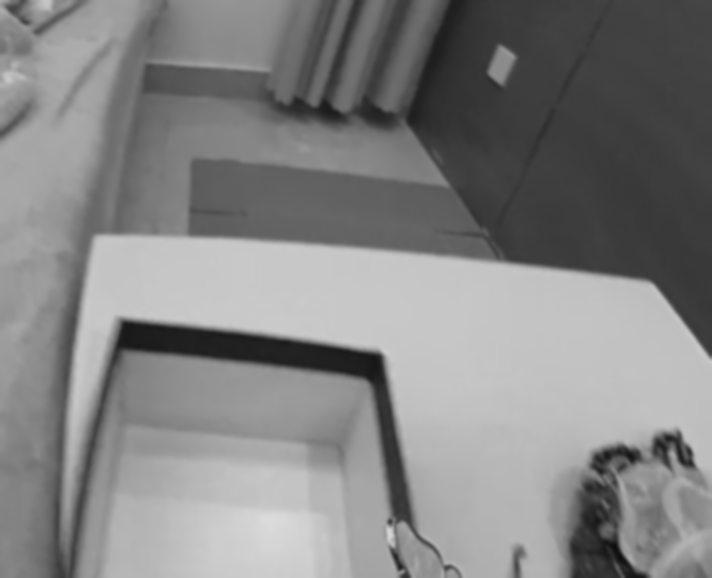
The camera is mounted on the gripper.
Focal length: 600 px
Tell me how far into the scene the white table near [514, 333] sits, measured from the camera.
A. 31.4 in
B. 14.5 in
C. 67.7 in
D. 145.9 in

B.

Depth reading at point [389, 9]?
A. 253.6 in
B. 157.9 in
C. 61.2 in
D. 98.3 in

C.

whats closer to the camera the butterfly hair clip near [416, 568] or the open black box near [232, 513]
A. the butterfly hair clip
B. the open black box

A.

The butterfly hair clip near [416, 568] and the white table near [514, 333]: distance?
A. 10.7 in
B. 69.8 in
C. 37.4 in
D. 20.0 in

A.

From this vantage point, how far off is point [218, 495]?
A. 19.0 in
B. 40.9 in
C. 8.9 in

C.

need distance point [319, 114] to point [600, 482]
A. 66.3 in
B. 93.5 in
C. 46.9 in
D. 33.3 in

A.

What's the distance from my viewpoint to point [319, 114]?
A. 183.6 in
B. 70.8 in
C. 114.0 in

B.

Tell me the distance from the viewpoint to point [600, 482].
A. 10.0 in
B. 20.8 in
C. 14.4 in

A.

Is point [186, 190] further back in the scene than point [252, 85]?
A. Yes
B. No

B.

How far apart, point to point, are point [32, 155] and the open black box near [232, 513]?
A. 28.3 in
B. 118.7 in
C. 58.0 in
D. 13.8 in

D.

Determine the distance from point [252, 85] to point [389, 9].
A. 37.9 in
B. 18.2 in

B.

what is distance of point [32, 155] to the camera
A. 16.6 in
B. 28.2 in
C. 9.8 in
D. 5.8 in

A.

